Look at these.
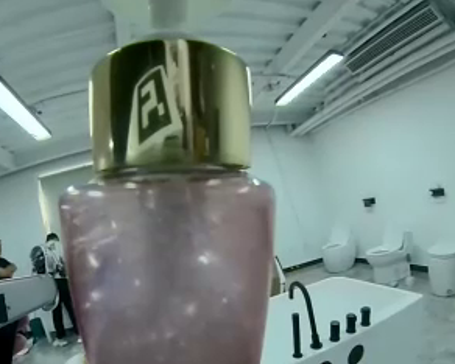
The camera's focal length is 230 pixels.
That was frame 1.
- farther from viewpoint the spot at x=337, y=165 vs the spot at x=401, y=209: the spot at x=337, y=165
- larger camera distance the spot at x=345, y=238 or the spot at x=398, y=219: the spot at x=345, y=238
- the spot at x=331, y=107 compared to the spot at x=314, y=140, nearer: the spot at x=331, y=107
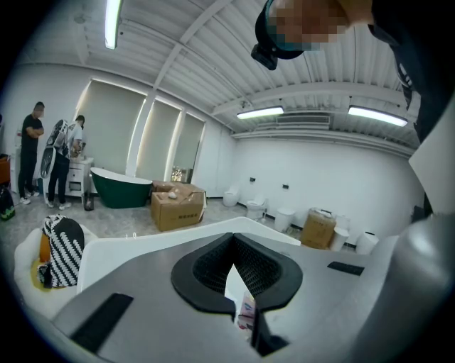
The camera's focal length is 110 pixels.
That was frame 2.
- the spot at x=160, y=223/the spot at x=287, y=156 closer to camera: the spot at x=160, y=223
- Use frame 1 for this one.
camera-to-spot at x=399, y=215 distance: 3.01 metres
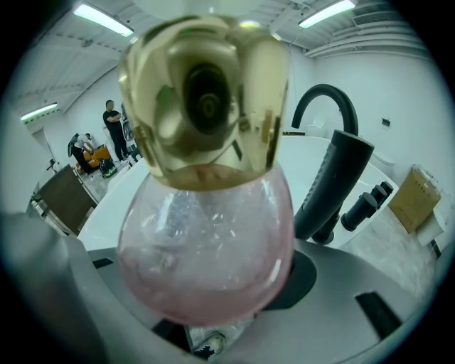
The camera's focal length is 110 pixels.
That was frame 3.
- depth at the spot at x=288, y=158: 0.74 metres
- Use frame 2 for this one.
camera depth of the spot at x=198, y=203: 1.74 metres
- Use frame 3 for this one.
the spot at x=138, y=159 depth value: 0.75 metres
